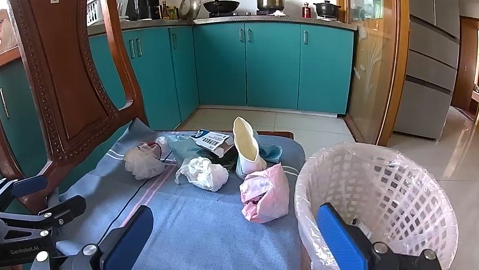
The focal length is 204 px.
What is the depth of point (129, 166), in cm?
33.0
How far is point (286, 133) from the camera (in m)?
0.487
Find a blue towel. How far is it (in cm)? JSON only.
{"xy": [207, 248], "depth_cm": 23.3}
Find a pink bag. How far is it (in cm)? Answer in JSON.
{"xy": [266, 195], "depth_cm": 24.0}
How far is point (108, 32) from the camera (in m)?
0.377
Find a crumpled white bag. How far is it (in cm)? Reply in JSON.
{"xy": [203, 173], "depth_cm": 31.1}
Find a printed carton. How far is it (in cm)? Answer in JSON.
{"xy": [211, 141], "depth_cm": 36.3}
